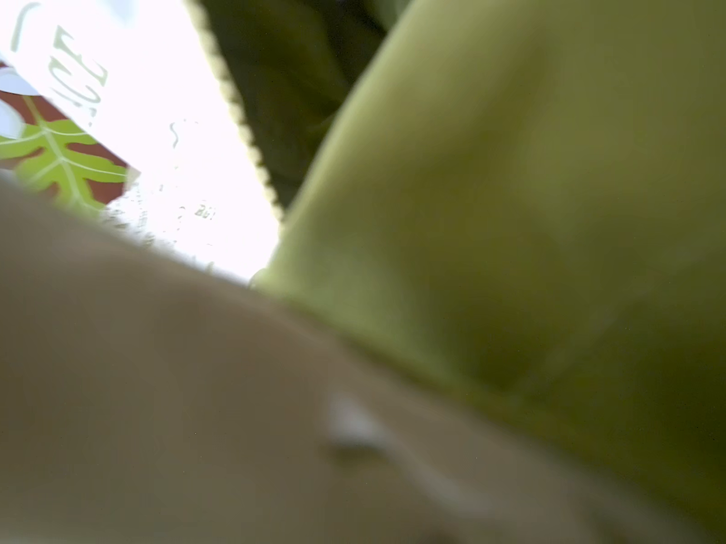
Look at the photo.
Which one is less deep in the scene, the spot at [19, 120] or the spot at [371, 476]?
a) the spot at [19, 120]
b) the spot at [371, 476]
b) the spot at [371, 476]
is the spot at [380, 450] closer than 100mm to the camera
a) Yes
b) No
a) Yes
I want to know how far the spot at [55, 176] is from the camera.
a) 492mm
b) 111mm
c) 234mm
a) 492mm
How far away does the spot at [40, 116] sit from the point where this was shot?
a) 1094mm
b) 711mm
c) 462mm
c) 462mm
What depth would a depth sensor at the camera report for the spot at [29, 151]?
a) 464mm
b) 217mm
a) 464mm
